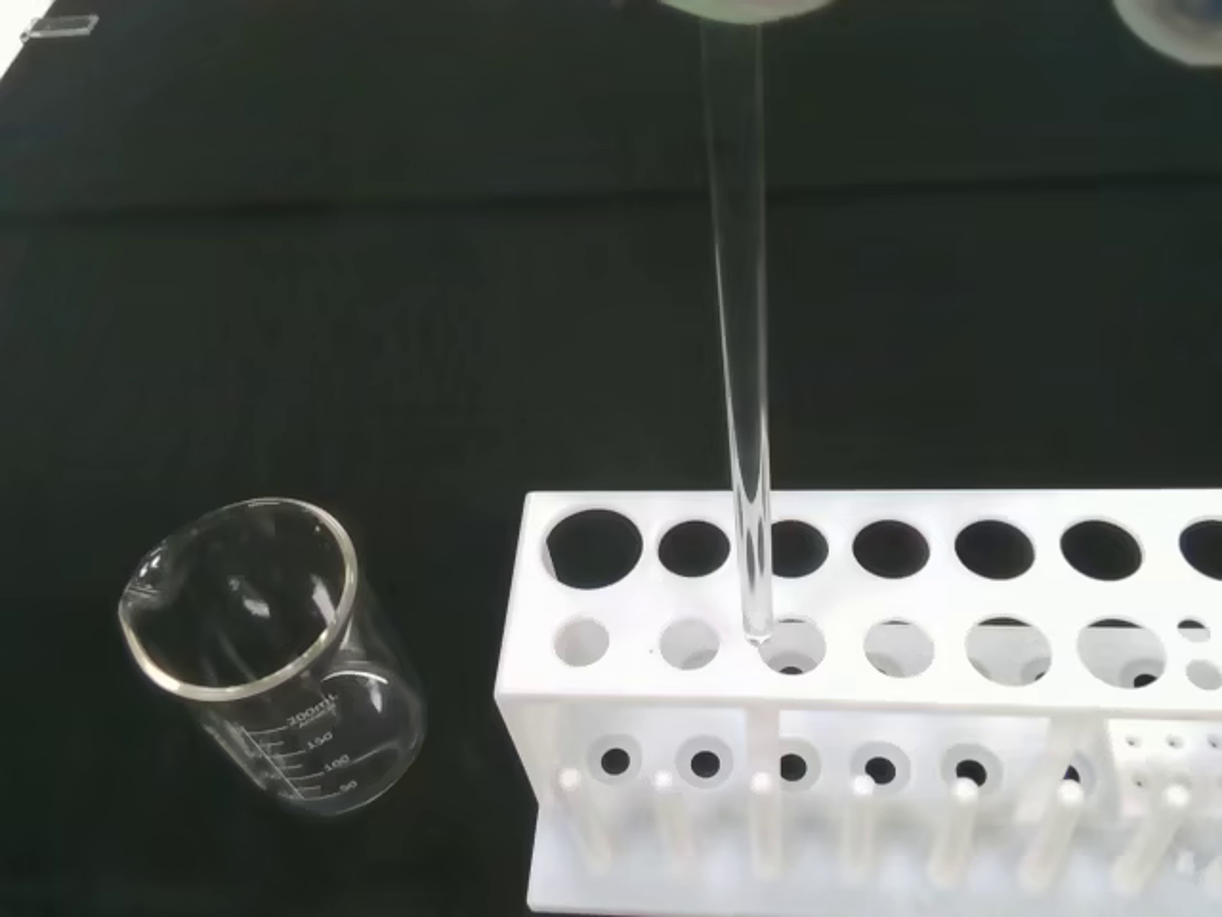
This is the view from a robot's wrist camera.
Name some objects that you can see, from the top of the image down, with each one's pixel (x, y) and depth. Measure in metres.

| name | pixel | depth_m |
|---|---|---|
| glass beaker | [260, 616] | 0.388 |
| white test tube rack | [995, 703] | 0.306 |

